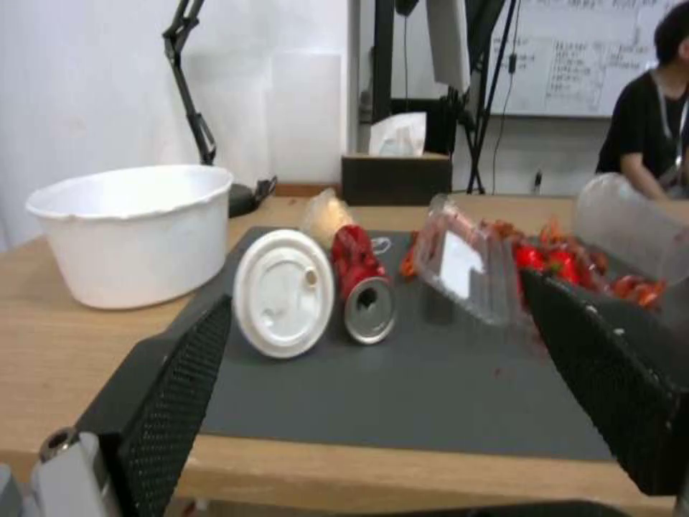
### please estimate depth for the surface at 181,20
About 64.9 cm.

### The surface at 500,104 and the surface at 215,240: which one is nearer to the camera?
The surface at 215,240.

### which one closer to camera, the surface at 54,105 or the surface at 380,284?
The surface at 380,284.

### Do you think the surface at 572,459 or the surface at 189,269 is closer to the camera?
The surface at 572,459.

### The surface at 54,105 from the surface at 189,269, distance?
About 73.6 cm.

